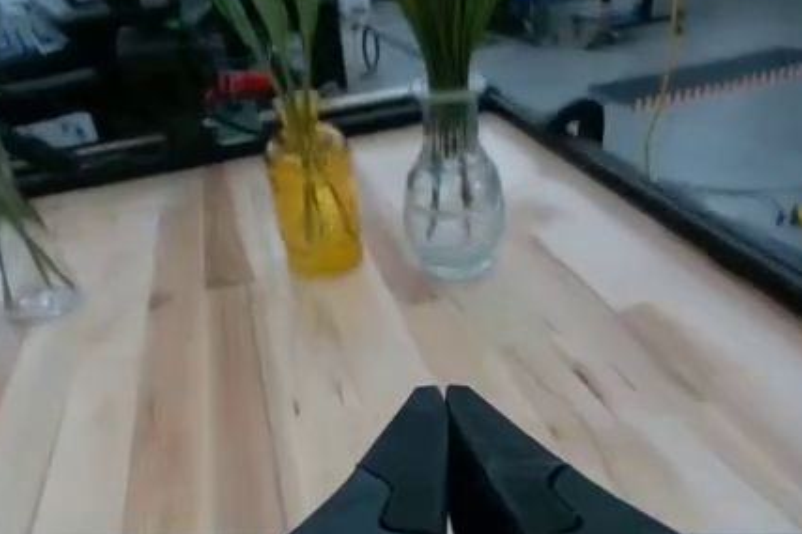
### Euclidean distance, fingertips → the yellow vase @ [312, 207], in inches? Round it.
approximately 14 in

